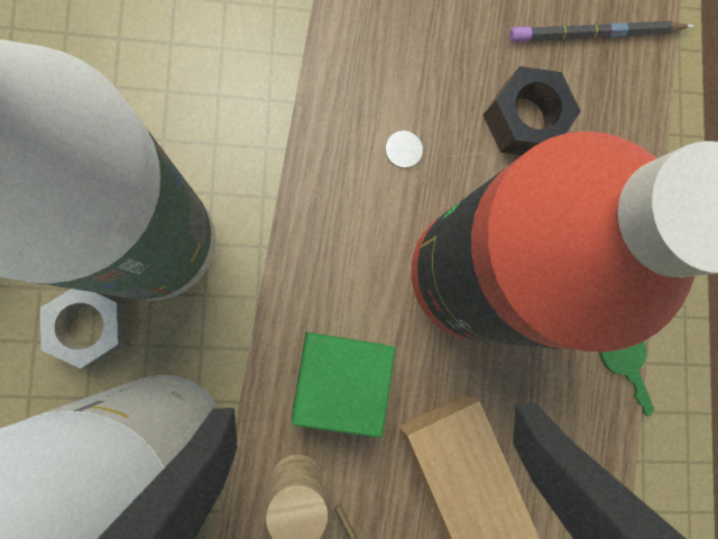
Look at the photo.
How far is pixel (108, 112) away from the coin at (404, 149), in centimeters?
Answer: 17.5 cm
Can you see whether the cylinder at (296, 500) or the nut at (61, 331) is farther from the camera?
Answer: The nut
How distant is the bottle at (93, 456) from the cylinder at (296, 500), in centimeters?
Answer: 10.2 cm
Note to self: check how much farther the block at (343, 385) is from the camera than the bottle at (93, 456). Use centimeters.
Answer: 10.2 cm
